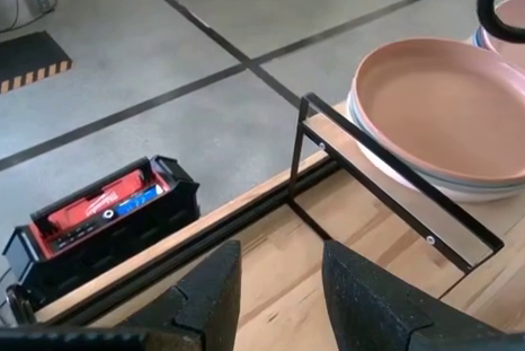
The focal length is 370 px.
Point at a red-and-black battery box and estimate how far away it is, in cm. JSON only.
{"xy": [91, 229], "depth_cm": 97.9}
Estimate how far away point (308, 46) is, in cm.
245.2
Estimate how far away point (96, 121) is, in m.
1.882
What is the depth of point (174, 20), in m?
2.584
